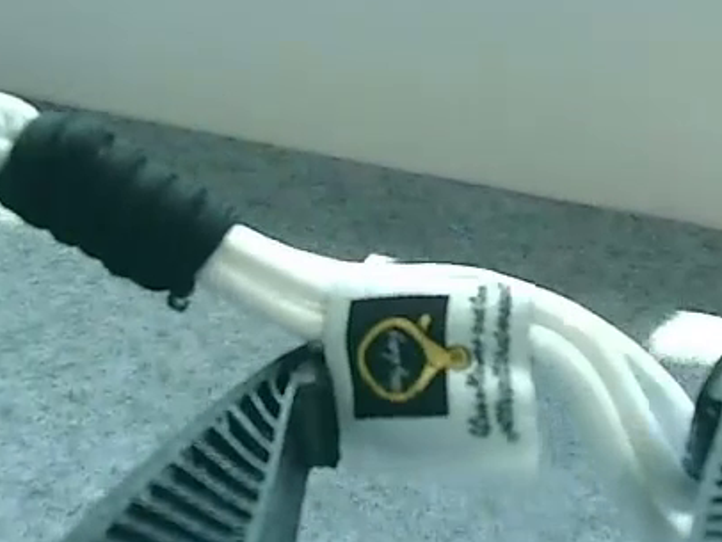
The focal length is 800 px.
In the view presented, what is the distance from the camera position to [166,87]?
0.49 meters

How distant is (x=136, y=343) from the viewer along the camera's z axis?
34.1cm

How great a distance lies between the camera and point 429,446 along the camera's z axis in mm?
118

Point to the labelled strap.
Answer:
[431, 354]

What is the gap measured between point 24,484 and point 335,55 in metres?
0.29

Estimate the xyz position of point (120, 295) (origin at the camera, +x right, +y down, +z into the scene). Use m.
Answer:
(-0.107, 0.011, 0.366)

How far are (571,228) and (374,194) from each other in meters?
0.12

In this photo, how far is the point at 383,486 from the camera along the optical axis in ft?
0.96

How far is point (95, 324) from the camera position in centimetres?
34.8

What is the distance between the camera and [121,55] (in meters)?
0.49

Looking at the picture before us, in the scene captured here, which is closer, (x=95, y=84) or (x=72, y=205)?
(x=72, y=205)

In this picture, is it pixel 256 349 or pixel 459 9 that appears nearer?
pixel 256 349

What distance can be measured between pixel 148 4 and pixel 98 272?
0.18m

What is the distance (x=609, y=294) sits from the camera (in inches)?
16.11

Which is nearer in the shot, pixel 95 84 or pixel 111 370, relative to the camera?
pixel 111 370

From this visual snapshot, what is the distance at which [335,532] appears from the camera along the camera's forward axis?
0.28 meters

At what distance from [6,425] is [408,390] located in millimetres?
226

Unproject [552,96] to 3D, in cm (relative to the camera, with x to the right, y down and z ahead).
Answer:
(11.1, -10.1, 45.5)
